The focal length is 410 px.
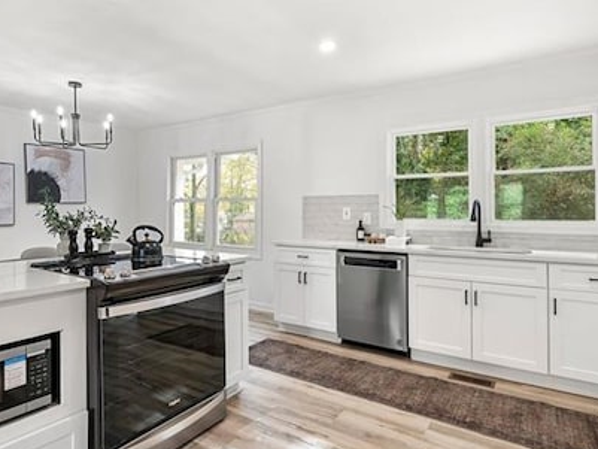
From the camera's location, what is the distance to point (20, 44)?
9.53 feet

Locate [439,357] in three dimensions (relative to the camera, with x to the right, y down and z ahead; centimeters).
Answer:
(116, 111, 354)

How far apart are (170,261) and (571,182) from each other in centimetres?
331

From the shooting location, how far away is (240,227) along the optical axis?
18.2 ft

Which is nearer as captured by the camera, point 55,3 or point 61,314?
point 61,314

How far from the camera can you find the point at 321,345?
3979mm

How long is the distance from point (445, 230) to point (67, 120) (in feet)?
16.7

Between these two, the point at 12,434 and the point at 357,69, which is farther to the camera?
the point at 357,69

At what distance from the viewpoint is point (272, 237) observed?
5200 mm

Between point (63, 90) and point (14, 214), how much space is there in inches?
71.5

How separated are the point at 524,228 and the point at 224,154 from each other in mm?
3727

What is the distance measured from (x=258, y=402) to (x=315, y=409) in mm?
387

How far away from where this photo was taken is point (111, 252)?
260 cm

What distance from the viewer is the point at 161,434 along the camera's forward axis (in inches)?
81.7

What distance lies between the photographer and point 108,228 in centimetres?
250

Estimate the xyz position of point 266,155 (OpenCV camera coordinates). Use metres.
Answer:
(-0.44, -0.89, 5.18)

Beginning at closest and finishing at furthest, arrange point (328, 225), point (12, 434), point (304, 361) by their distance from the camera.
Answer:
1. point (12, 434)
2. point (304, 361)
3. point (328, 225)

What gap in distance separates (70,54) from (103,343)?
2.56m

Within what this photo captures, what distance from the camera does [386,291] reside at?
12.2 feet

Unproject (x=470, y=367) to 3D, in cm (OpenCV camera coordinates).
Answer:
(137, 115, 342)

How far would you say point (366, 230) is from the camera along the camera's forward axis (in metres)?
4.42

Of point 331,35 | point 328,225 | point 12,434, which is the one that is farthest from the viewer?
point 328,225
